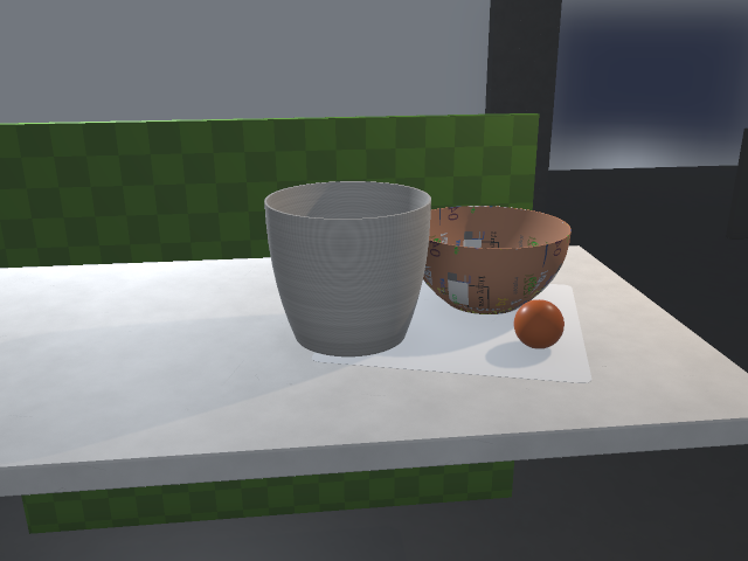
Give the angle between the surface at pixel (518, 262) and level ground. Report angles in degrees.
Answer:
84
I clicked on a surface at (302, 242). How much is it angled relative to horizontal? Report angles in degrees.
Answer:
87
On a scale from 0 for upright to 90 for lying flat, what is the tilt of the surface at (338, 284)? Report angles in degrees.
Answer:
7
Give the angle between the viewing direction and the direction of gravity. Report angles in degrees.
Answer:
70
